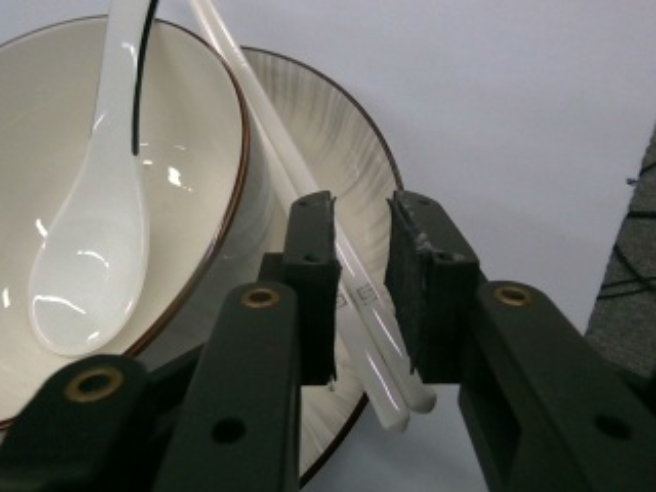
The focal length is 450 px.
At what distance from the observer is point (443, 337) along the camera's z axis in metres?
0.080

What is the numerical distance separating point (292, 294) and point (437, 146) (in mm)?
123

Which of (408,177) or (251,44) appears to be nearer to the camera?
(408,177)

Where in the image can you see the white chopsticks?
[355, 298]

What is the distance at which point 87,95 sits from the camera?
0.464ft

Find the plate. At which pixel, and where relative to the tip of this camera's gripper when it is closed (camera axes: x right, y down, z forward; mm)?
[355, 154], offset (-1, -38, 44)

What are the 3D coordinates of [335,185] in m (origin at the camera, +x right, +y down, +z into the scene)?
(0.003, -0.022, 0.165)

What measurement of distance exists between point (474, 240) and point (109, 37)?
0.130 m

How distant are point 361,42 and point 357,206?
9.8 centimetres

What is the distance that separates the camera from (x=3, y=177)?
145 mm

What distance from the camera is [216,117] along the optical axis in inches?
5.05

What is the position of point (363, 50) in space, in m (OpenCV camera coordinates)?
(0.017, -0.091, 0.206)

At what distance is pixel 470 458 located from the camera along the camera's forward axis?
0.423 ft

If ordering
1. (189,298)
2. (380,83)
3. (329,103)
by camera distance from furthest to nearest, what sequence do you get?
(380,83) > (329,103) > (189,298)

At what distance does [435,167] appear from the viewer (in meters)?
0.172

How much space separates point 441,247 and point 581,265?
0.090 m

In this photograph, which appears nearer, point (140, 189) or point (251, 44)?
point (140, 189)

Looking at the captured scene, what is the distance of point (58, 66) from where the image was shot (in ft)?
0.452

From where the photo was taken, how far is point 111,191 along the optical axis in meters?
0.138

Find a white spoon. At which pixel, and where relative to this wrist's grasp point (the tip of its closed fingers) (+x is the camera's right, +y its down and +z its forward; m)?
[99, 255], offset (-0.083, -0.004, 0.028)
